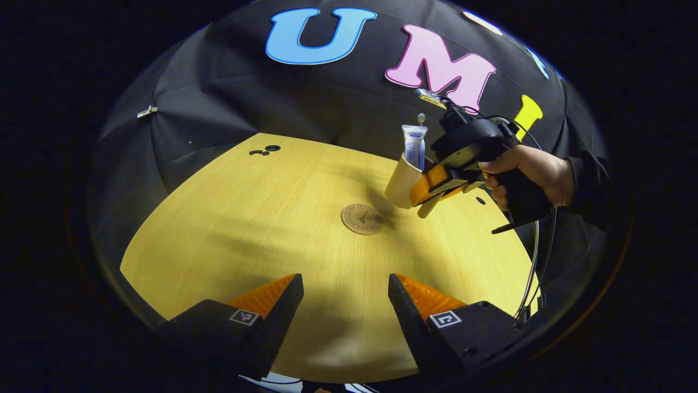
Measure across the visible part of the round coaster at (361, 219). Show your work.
True span ≈ 9.2 cm
Opposite edges: (341, 214), (381, 224)
Span in pixels = sqrt((381 - 341)^2 + (224 - 214)^2) = 41 px
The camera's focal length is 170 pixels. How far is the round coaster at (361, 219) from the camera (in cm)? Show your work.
Distance from the camera = focal length * true span / span in pixels = 170 * 9.2 / 41 = 38.1 cm
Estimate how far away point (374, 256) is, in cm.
29.8
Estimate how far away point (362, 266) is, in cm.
27.7
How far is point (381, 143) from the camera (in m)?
0.60
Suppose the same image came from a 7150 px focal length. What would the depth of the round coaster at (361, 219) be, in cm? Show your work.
Distance from the camera = focal length * true span / span in pixels = 7150 * 9.2 / 41 = 1604.4 cm
